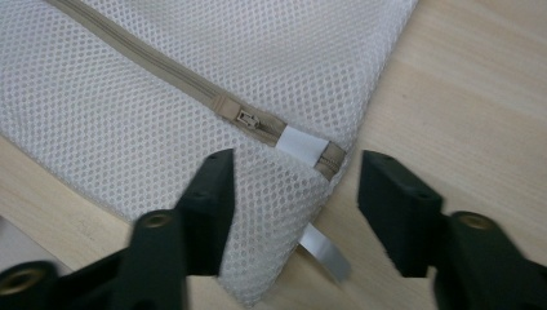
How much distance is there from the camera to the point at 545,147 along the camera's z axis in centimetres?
13.9

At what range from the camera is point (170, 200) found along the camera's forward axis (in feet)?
0.480

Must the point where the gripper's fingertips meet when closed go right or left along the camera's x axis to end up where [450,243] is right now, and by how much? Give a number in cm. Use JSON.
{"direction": "right", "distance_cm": 3.2}

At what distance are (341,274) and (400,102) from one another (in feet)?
0.313

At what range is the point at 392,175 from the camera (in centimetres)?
8.0

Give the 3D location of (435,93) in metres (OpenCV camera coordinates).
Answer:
(0.088, -0.033, 0.151)

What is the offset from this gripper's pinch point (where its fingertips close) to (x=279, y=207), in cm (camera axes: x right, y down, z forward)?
(-0.6, 1.7, 1.1)

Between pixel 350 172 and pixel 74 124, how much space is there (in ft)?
0.542

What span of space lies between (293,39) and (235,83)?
44 millimetres

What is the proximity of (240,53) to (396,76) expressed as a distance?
9.1 centimetres

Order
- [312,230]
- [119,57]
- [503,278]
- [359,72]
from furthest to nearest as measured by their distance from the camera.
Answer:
[119,57] → [359,72] → [312,230] → [503,278]

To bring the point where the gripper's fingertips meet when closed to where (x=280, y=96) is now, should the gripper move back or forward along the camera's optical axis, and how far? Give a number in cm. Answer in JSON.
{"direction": "forward", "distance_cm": 4.4}

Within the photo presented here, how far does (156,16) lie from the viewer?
18.0 centimetres

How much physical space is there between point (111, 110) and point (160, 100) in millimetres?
32

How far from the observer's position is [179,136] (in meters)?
0.159

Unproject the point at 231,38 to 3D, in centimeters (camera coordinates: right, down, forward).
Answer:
(-2.5, -7.1, 17.2)

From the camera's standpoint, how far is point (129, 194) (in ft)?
0.508

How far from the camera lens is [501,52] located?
0.499 feet

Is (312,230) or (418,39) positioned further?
(418,39)

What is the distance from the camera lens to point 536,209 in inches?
5.25

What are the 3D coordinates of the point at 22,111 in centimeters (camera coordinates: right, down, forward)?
(-15.7, -2.7, 17.4)

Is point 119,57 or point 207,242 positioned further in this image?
point 119,57

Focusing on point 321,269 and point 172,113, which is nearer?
point 321,269

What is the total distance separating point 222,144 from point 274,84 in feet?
0.146

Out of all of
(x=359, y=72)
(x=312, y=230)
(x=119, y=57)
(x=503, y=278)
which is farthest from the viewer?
(x=119, y=57)

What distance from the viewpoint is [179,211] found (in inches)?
2.66

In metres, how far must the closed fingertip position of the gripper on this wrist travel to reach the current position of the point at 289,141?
0.036
